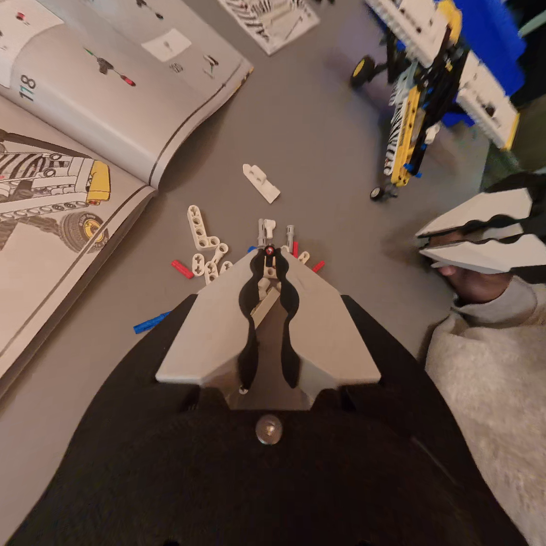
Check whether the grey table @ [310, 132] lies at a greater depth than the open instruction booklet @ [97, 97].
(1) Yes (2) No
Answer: 1
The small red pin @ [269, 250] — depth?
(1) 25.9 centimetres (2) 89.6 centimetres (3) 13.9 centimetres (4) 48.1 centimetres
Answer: 3
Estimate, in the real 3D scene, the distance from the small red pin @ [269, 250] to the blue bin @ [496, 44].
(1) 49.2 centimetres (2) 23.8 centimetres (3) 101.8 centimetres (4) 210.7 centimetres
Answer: 1
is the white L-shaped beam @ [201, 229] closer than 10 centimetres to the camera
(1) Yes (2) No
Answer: 2
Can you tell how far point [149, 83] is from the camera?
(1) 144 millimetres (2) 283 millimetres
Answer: 1
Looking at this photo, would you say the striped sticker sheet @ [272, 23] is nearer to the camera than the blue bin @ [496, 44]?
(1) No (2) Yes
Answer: 2
